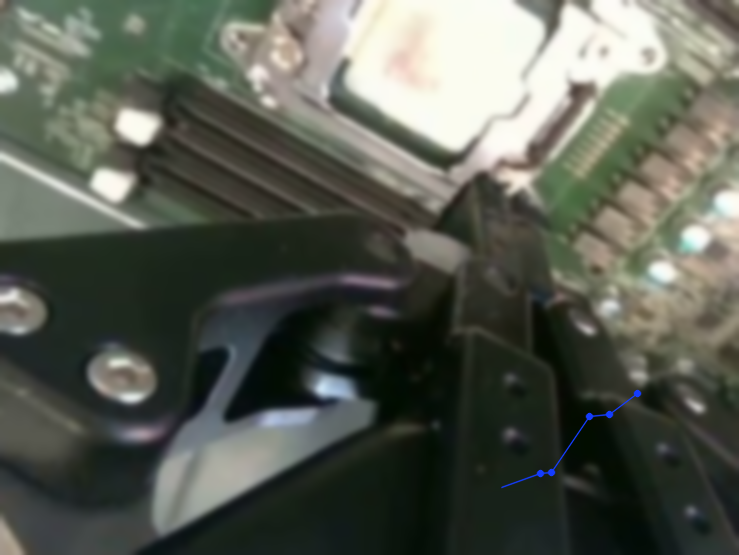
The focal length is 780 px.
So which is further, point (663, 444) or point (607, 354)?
point (607, 354)
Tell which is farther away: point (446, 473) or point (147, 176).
point (147, 176)
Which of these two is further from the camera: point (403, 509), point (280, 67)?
point (280, 67)
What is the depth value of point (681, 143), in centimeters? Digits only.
20.7
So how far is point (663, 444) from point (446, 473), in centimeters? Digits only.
3.3
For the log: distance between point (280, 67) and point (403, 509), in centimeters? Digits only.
15.6
